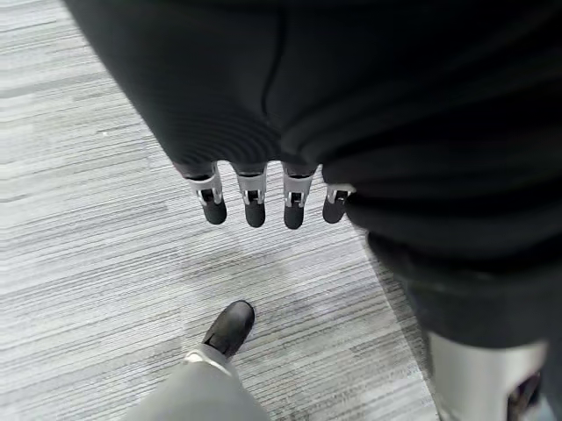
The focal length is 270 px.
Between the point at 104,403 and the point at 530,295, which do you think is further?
the point at 104,403

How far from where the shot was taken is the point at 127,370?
0.543 meters

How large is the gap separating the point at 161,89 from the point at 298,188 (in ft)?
0.295

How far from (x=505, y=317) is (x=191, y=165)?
10.6 centimetres

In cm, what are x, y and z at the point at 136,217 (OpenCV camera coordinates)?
(-33.1, -1.8, 60.4)

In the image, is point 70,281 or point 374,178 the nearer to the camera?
point 374,178

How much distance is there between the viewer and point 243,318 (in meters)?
0.532

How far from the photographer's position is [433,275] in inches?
2.91

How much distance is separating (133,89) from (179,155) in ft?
0.086

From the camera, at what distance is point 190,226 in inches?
24.11

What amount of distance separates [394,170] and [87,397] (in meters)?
0.705

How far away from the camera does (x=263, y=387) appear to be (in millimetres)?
563

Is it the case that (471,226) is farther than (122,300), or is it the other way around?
(122,300)

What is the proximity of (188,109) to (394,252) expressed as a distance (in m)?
0.071

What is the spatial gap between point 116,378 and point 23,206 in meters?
0.414

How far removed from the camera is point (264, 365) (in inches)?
22.49

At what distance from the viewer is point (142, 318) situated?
564mm

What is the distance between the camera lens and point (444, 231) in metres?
0.065

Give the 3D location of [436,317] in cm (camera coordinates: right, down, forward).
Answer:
(4.4, 2.7, 8.2)

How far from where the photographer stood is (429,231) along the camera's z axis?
0.221 ft

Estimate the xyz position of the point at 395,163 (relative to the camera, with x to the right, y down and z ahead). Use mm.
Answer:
(26, -15, 66)
